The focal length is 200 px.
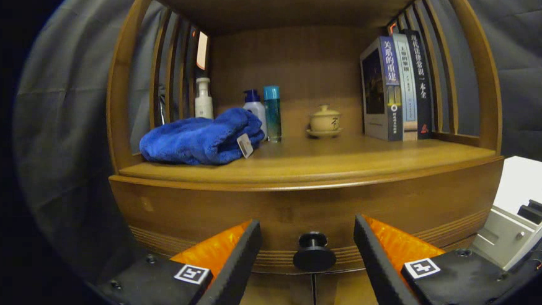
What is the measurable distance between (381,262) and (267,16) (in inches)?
23.67

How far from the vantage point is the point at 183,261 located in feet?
0.30

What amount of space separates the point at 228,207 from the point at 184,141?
11.8 cm

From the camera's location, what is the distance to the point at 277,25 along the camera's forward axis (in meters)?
0.49

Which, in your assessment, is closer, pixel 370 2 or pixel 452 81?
pixel 452 81

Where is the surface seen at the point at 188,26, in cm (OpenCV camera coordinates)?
(-23.3, -35.7, 38.9)

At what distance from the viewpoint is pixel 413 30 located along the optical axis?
281mm

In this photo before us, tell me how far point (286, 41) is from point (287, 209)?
1.770 ft

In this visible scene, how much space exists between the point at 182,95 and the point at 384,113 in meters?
0.45

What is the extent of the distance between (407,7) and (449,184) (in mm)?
487

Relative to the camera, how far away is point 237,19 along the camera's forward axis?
43.6 centimetres

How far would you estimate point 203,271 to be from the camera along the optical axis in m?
0.08

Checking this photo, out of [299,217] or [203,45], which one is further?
[203,45]

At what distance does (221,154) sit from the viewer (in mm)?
265

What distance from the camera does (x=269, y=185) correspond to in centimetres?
20.6

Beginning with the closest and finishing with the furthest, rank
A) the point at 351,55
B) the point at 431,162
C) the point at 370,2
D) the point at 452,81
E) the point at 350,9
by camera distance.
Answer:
1. the point at 431,162
2. the point at 452,81
3. the point at 370,2
4. the point at 350,9
5. the point at 351,55

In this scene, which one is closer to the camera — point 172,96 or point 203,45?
point 172,96

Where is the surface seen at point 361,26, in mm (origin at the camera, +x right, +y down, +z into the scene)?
(259, -445, 458)

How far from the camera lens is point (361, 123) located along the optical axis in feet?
1.76

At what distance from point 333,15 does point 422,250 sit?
0.60 m

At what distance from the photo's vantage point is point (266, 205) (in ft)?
0.69

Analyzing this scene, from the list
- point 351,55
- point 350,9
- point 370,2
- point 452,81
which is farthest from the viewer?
point 351,55

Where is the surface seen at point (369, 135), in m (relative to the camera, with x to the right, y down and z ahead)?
(0.247, -0.048, 0.466)
